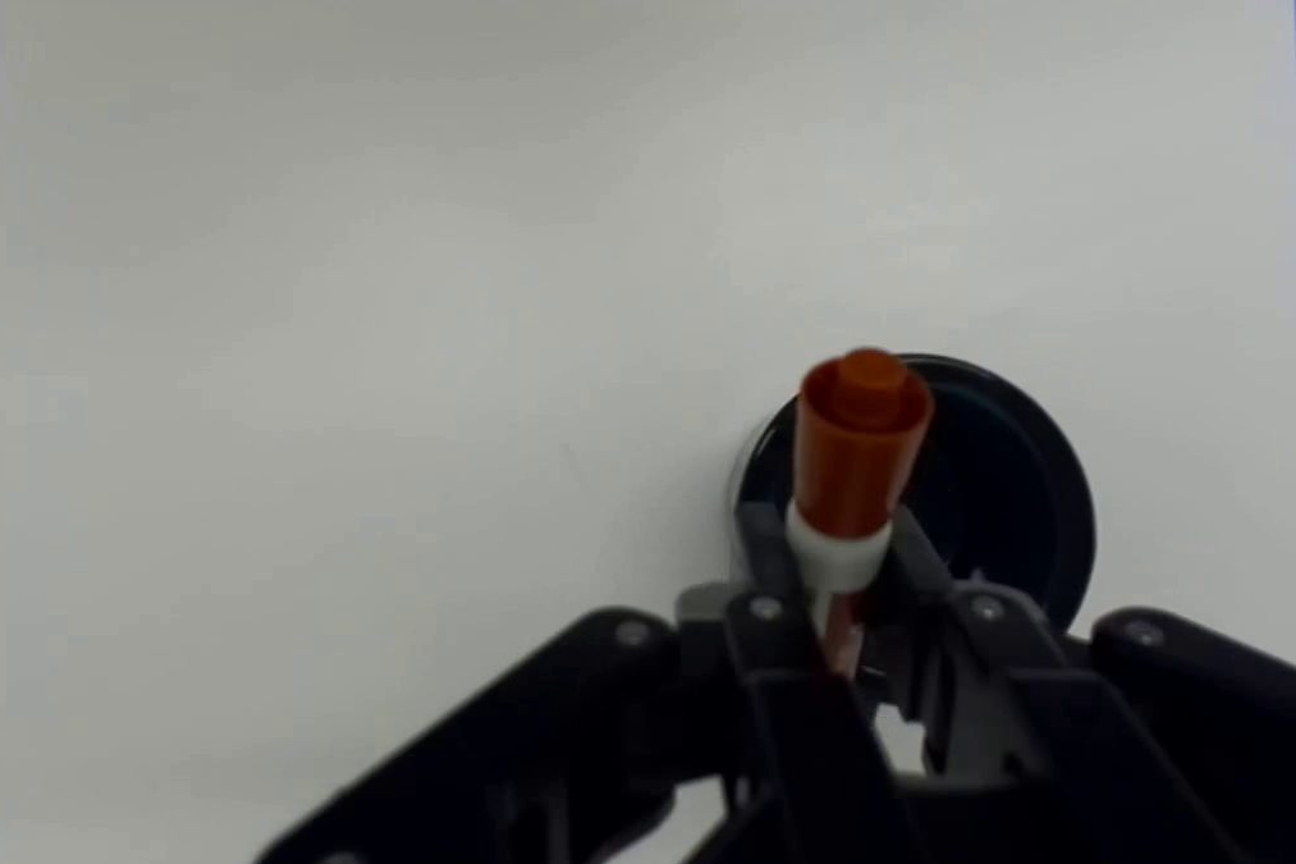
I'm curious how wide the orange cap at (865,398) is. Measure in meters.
That'd be about 0.017m.
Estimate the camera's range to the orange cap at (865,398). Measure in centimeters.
12.7cm.
